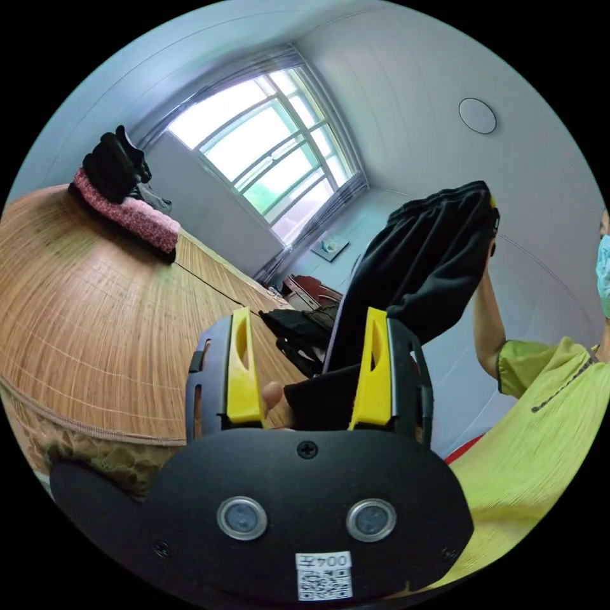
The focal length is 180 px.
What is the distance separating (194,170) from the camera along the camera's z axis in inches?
60.07

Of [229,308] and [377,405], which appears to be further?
[229,308]

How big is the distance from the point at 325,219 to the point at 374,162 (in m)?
1.531

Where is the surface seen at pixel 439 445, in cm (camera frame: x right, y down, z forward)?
(143.1, 145.8, 125.7)

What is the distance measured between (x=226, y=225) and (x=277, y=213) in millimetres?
918

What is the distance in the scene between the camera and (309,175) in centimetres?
257.0

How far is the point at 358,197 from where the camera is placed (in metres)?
3.184

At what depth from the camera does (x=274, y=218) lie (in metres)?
2.721

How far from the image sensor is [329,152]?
97.74 inches

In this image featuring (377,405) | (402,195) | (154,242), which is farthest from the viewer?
(402,195)

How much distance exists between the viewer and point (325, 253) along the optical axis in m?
2.986

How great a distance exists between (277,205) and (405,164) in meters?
2.312

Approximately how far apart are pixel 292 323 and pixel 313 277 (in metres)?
1.781

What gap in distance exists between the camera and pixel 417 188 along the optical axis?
2380mm

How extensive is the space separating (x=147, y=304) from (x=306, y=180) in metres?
3.158

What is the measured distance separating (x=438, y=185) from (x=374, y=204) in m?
1.243

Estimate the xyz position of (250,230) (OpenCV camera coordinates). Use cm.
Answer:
(-85.9, -120.4, 249.8)

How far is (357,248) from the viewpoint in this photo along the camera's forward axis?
107.72 inches

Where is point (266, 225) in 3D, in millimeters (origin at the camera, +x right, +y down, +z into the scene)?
(-633, -1335, 2622)

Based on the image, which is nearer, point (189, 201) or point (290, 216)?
point (189, 201)

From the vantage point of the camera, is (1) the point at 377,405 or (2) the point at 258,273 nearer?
(1) the point at 377,405

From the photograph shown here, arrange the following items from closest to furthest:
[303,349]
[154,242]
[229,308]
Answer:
[154,242] < [229,308] < [303,349]

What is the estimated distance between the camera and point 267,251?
2920 millimetres
